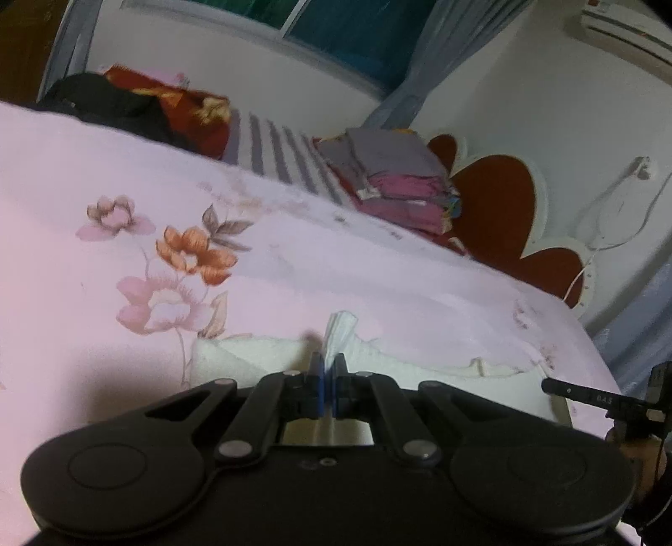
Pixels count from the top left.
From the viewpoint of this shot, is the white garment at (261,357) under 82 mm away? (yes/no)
No
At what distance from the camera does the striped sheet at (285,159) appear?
About 1157 mm
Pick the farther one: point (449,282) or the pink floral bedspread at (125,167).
Point (449,282)
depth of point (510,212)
About 1244 mm
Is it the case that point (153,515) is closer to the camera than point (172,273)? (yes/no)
Yes
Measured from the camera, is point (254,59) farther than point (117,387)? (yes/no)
Yes
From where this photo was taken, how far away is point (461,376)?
About 262 mm
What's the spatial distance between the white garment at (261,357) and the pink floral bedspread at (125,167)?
About 195 mm
